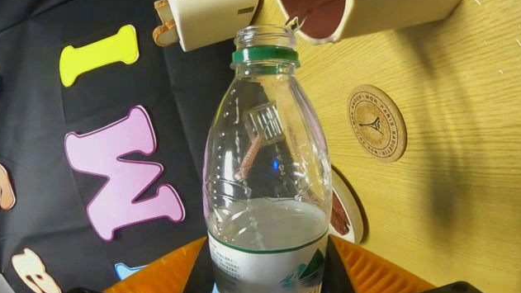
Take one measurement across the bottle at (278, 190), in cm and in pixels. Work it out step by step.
Real span ≈ 5.5 cm
Edge pixels: (203, 190), (331, 190)
Apparent span = 331 - 203 = 128 px
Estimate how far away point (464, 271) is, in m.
0.189
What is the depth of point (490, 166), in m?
0.152
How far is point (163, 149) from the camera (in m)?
0.644
